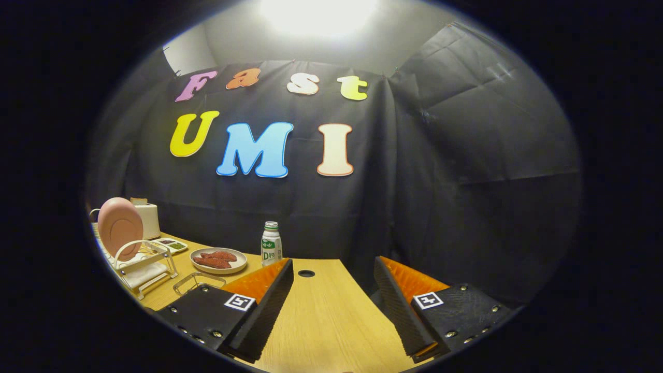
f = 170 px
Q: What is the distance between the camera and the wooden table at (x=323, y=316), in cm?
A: 23.8 cm.
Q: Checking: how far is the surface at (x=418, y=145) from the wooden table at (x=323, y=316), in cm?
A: Estimated: 73.8 cm.
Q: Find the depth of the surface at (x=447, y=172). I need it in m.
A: 0.497 m, roughly.
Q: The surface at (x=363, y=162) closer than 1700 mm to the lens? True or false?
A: True
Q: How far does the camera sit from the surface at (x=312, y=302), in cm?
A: Its depth is about 29.4 cm.
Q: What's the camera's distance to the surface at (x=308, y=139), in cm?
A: Roughly 72.2 cm from the viewpoint.
